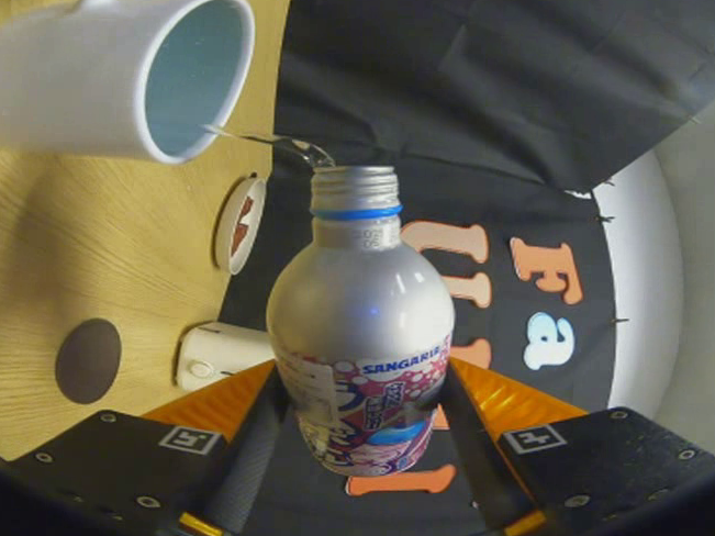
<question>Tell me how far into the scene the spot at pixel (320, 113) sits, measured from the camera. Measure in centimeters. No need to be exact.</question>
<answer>86 cm.</answer>
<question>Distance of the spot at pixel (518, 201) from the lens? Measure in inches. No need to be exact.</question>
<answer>Its depth is about 41 in.</answer>
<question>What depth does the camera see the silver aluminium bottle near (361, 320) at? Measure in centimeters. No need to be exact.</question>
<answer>Depth: 10 cm.</answer>
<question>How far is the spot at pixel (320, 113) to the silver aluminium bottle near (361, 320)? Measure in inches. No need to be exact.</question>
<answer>Around 36 in, point to point.</answer>
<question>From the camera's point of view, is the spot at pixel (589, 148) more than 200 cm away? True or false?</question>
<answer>false</answer>
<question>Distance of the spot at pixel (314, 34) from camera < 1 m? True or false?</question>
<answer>true</answer>
